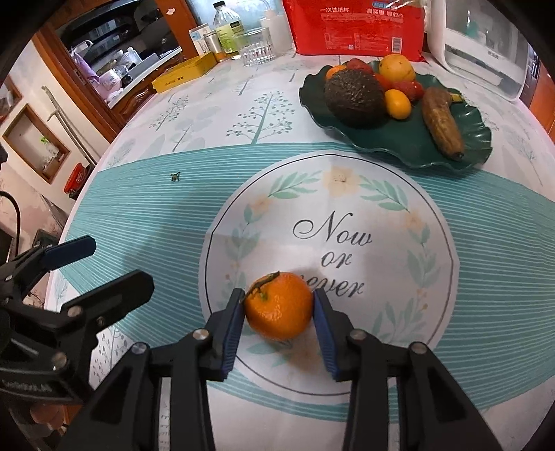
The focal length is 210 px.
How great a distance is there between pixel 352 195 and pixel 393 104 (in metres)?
0.12

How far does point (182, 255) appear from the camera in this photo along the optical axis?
0.18 m

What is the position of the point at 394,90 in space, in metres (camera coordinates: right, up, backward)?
(0.125, 0.159, -0.160)

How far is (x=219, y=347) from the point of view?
73 millimetres

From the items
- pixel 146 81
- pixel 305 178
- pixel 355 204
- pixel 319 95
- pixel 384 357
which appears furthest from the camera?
pixel 146 81

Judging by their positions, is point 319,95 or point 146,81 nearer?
point 319,95

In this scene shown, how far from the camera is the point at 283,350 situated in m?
0.13

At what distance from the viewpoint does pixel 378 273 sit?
13.3 cm

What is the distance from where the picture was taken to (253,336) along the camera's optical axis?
0.13 meters

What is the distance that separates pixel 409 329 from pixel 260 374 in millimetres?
104

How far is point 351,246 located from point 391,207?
0.05 metres

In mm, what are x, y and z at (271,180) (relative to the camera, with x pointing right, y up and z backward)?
(-6, 53, -187)

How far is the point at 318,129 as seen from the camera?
0.20 meters

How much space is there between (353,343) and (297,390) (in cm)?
7.3

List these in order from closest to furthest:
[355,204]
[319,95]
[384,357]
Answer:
[384,357]
[355,204]
[319,95]

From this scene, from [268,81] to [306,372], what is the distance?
39.4cm

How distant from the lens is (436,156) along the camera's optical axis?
15.0 cm

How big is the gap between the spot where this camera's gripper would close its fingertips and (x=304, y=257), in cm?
3.6

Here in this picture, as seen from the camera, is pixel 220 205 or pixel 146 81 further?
pixel 146 81

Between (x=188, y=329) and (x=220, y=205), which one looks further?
(x=220, y=205)

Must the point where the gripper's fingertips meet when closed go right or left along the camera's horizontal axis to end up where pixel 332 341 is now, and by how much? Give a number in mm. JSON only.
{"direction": "right", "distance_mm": 21}

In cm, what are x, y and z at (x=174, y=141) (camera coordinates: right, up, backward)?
(-15.5, 14.6, -26.7)

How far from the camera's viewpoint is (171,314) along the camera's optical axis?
0.15 metres

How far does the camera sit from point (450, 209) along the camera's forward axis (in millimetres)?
136

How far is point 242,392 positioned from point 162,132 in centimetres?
38.7

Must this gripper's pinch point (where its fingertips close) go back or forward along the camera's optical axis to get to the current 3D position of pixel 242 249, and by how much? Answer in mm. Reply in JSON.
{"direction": "forward", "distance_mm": 35}

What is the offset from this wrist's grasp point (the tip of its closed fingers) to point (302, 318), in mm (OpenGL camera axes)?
(12, -5, 24)
